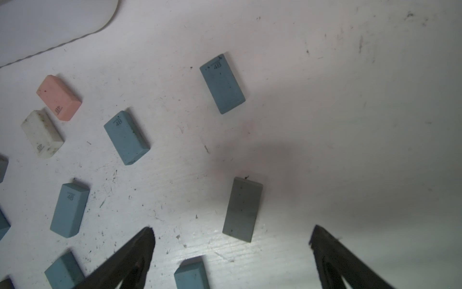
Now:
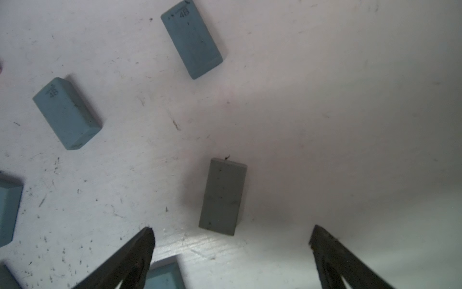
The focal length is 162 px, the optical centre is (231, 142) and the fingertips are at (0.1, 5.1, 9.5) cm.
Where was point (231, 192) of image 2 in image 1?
[249, 206]
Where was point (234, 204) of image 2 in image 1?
[252, 216]
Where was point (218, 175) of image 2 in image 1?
[239, 192]
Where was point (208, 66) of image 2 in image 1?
[234, 105]
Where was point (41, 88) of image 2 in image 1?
[110, 119]
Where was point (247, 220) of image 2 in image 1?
[261, 230]
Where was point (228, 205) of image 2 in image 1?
[246, 217]
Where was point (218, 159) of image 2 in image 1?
[240, 178]
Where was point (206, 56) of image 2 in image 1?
[232, 97]
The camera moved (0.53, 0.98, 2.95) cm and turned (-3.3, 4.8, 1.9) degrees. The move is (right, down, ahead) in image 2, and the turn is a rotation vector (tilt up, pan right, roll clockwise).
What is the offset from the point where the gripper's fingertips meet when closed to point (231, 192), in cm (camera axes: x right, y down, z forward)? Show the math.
In image 1: (249, 206)
Lens distortion: small
Corrected for the turn = (249, 206) rotated by (3.3, -4.8, -1.9) degrees = (237, 195)
Parallax in x = 237 - 231 = 6 px, too small to triangulate
Estimated depth ~ 11.0 cm
Right of the camera ~ 0.0 cm
Down from the camera ~ 3.1 cm
From the fingertips = (right, down, depth) - fingertips = (0.0, 3.1, 11.0) - (0.1, 5.1, 9.5) = (-0.1, -2.0, 1.5) cm
Between the fingers? no
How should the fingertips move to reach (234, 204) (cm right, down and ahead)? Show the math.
In image 1: (252, 216)
Lens distortion: small
Corrected for the turn = (252, 216) rotated by (3.3, -4.8, -1.9) degrees = (240, 204)
Parallax in x = 240 - 234 = 6 px, too small to triangulate
Estimated depth ~ 11.0 cm
Right of the camera ~ 0.2 cm
Down from the camera ~ 3.9 cm
From the fingertips = (right, down, depth) - fingertips = (0.2, 3.9, 11.0) - (0.1, 5.1, 9.5) = (0.1, -1.2, 1.5) cm
Between the fingers? no
